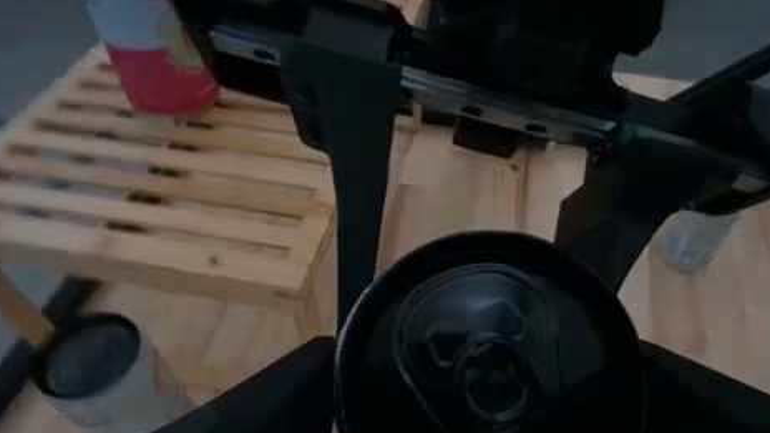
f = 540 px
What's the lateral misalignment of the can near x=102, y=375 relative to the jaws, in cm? 19.1 cm left.
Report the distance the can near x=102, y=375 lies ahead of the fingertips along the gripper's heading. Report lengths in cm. 15.0 cm ahead.
